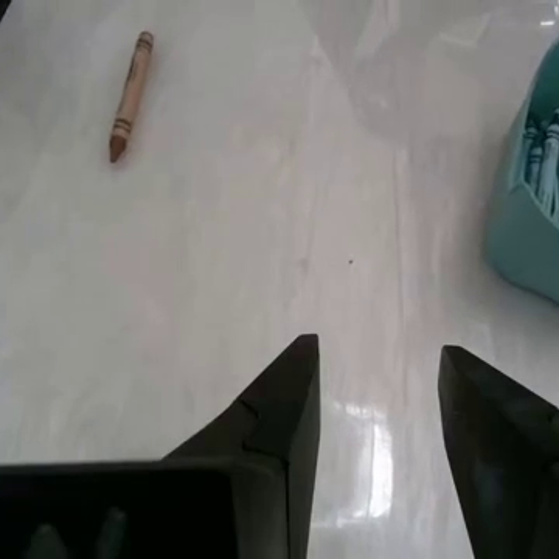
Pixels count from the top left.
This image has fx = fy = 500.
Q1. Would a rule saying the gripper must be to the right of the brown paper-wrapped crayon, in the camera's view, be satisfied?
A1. Yes.

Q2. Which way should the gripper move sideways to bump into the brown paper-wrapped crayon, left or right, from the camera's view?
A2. Left.

